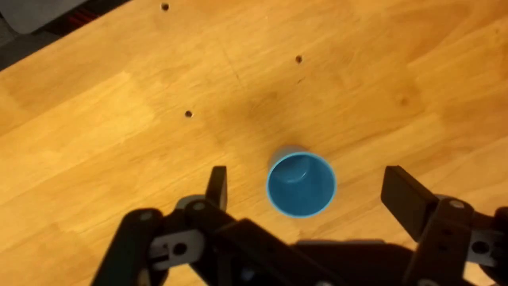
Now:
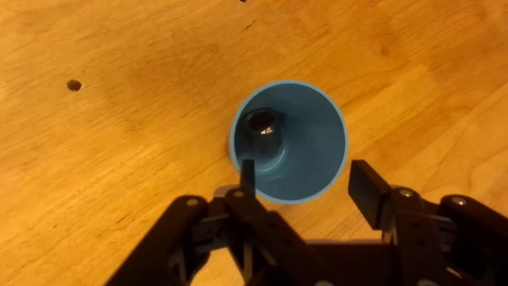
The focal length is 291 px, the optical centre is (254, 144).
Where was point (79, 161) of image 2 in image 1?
[189, 158]
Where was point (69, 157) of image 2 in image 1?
[183, 155]
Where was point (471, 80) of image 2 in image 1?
[479, 128]
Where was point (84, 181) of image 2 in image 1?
[190, 169]
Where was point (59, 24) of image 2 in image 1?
[182, 76]
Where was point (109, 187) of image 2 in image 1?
[203, 174]
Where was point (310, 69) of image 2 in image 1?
[340, 112]
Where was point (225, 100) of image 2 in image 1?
[277, 129]
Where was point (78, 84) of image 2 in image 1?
[190, 113]
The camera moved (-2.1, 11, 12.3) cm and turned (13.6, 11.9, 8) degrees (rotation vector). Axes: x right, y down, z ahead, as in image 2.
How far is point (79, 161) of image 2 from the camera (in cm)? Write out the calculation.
Same point in image 1: (189, 158)
Lens distortion: small
Without the rotation = (189, 158) rotated by (-13.6, -11.9, -8) degrees = (125, 248)
Shift in y = 248 − 161 = 87 px
Pixels from centre = 248 − 144 = 104 px
Depth = (focal length × move down − pixels from centre × move ahead) ÷ shift = (291 × 11 − 104 × 12.3) ÷ 87 = (3201 − 1279.2) ÷ 87 = 1921.8 ÷ 87 = 22.1 cm
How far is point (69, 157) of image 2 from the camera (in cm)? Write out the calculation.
Same point in image 1: (183, 155)
Lens distortion: small
Without the rotation = (183, 155) rotated by (-13.6, -11.9, -8) degrees = (117, 246)
Shift in y = 246 − 157 = 89 px
Pixels from centre = 246 − 144 = 102 px
Depth = (focal length × move down − pixels from centre × move ahead) ÷ shift = (291 × 11 − 102 × 12.3) ÷ 89 = (3201 − 1254.6) ÷ 89 = 1946.4 ÷ 89 = 21.9 cm
